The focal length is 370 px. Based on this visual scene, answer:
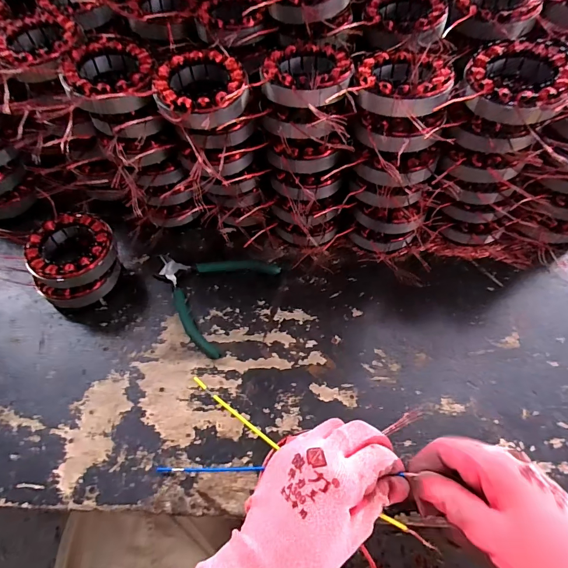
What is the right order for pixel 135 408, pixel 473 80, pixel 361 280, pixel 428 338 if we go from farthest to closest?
pixel 361 280
pixel 428 338
pixel 135 408
pixel 473 80

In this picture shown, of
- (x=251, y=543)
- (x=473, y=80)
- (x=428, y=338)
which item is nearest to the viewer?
(x=251, y=543)

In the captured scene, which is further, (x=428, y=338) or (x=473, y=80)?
(x=428, y=338)

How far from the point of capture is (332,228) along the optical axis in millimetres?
446

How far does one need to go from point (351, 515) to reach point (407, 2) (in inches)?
20.16

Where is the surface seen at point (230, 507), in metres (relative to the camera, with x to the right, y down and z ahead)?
(-0.044, 0.186, 0.304)

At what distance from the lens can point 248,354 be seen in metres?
0.382

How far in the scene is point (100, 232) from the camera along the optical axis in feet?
1.305

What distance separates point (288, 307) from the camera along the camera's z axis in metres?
0.412

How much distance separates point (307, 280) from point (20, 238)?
12.68 inches

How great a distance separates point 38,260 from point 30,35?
0.238 m

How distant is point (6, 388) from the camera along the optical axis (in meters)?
0.368

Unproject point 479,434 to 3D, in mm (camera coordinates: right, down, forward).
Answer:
(177, 137, 331)

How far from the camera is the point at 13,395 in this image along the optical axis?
1.188ft

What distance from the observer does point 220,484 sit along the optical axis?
314 mm

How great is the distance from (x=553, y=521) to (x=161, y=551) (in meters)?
0.355

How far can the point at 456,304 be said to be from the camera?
1.342ft

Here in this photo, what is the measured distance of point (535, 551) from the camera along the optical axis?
21.4 cm

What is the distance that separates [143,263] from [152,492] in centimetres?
25.4

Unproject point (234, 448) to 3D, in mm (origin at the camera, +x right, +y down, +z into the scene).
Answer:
(-45, 149, 329)

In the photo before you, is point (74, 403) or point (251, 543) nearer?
point (251, 543)

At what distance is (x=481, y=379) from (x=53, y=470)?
404mm

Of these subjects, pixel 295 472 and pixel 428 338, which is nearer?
pixel 295 472
